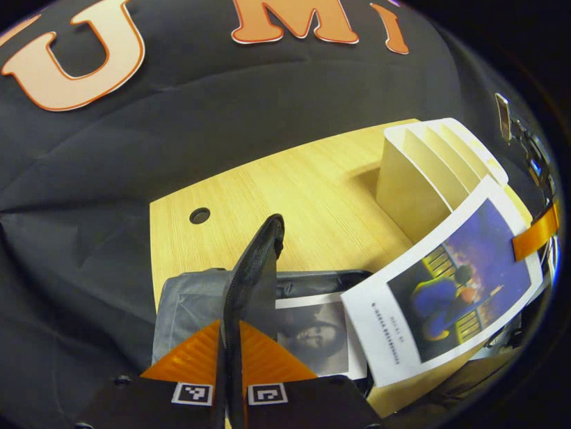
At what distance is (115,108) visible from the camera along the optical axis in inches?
12.85

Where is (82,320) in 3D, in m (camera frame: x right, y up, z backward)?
(-0.683, -0.425, -0.443)

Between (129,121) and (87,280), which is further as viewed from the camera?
(87,280)

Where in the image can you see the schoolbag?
[188, 308]

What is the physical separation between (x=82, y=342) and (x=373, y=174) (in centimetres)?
110.0

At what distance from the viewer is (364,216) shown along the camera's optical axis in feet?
1.655

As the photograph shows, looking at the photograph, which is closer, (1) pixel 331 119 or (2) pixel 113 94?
(2) pixel 113 94

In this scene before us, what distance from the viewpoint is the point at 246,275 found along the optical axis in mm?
140

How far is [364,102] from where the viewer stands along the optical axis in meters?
0.642

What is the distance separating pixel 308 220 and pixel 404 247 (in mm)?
235

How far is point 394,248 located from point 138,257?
780 mm

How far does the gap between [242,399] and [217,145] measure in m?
0.607

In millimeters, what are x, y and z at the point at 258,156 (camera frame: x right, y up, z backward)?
(-75, 203, -659)

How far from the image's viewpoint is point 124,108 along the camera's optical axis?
1.116ft

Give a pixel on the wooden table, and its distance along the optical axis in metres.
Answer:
(310, 193), 0.565 metres

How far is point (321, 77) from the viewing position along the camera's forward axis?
0.523 meters

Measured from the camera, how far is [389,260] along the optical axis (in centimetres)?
42.4

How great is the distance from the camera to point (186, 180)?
1.952ft

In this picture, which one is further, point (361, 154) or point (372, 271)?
point (361, 154)
